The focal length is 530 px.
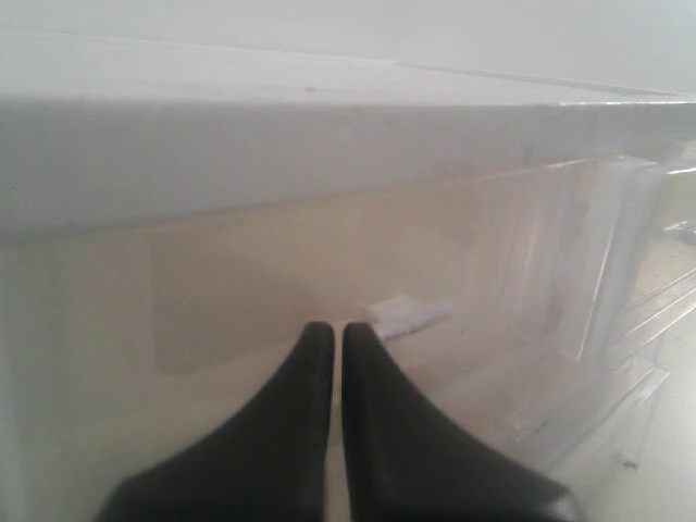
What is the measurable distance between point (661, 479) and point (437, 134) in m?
0.320

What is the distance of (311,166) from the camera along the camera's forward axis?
0.097 m

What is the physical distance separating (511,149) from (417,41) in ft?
1.051

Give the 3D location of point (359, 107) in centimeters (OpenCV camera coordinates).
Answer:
(0.3, -2.4, 10.0)

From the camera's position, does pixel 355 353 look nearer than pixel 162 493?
No

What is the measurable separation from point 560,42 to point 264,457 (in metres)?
0.487

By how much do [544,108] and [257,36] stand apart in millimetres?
247

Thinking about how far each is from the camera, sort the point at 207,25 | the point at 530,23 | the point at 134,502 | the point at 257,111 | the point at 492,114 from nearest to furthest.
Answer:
the point at 134,502, the point at 257,111, the point at 492,114, the point at 207,25, the point at 530,23

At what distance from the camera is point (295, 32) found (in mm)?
370

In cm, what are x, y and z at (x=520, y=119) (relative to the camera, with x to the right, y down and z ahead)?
(4.7, -3.2, 14.5)

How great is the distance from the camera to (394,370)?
0.297 ft

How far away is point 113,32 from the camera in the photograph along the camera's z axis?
0.292 meters

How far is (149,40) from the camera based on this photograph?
30.5 cm

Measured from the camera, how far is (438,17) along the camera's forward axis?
435 mm

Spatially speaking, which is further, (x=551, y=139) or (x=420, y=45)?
(x=420, y=45)

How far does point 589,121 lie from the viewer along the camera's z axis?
0.175m

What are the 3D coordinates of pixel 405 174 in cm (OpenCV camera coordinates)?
(1.3, -1.3, 11.5)

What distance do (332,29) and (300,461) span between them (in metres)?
0.372

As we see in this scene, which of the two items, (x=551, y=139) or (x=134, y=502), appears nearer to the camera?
(x=134, y=502)

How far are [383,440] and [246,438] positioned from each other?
1.8cm

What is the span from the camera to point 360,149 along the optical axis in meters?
0.104

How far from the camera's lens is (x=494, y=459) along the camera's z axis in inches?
2.43

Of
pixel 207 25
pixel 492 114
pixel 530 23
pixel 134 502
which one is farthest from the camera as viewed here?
pixel 530 23
